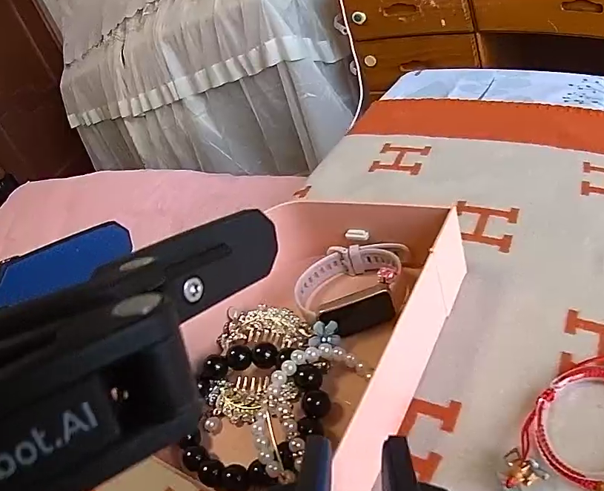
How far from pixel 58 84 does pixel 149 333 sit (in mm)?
3414

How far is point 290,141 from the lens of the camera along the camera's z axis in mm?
1361

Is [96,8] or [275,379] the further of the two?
[96,8]

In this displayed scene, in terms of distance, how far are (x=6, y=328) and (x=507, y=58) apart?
1137 mm

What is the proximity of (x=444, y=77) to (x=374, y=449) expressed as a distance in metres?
0.436

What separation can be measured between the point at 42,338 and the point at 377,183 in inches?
12.74

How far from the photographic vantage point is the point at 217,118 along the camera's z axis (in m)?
1.461

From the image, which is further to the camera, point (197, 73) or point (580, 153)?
point (197, 73)

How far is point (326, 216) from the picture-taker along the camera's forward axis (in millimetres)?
284

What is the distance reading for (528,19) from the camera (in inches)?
31.60

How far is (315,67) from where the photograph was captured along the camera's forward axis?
1179 mm

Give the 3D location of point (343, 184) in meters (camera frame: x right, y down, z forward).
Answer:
(0.033, -0.051, 0.373)

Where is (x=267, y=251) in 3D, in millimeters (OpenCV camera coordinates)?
(-9, 2, 121)

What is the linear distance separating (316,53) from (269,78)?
146mm

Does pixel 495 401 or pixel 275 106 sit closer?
pixel 495 401

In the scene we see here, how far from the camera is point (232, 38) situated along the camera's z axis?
118.8 centimetres

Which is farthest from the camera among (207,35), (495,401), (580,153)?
(207,35)

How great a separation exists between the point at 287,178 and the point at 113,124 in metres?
1.453

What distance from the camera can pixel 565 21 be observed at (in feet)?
2.464

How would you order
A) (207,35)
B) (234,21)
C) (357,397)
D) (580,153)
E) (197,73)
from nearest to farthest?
(357,397), (580,153), (234,21), (207,35), (197,73)

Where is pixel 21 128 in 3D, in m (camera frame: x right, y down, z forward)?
(-1.897, -0.873, 2.595)

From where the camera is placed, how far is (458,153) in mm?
352

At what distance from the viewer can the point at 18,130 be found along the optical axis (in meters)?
2.574
